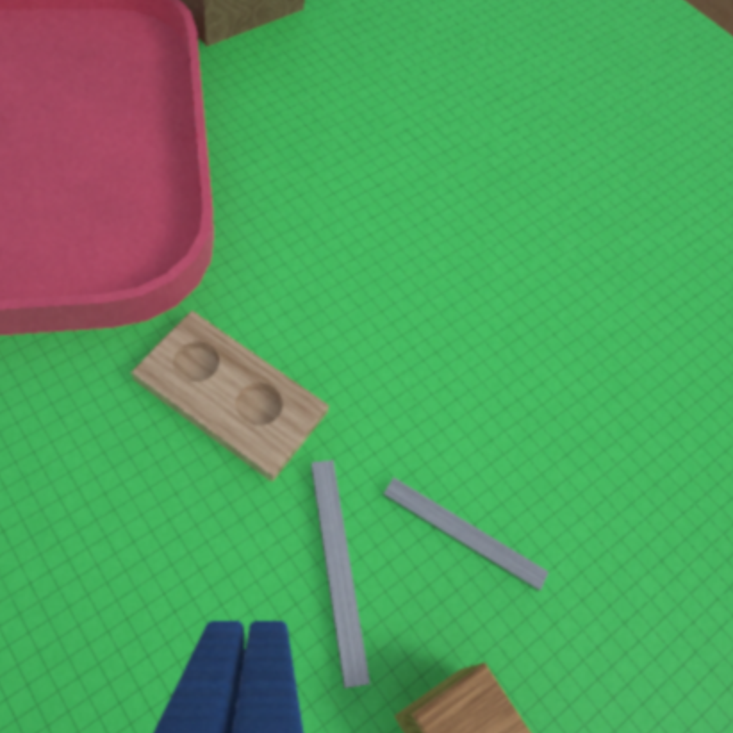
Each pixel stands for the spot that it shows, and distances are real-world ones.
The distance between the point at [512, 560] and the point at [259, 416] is 4.9 inches.
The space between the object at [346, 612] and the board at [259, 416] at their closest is 0.4 inches.
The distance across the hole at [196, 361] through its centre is 0.8 inches.
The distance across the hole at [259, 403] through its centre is 0.8 inches.
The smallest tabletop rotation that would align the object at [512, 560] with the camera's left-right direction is 29°.
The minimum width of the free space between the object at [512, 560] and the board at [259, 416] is 1.6 inches.
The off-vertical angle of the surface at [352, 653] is 89°.
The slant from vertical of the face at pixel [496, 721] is 90°.
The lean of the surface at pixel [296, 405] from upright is 90°.
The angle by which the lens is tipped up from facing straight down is 29°.
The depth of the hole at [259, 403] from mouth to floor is 0.3 inches.
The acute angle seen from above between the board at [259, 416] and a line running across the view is 34°.
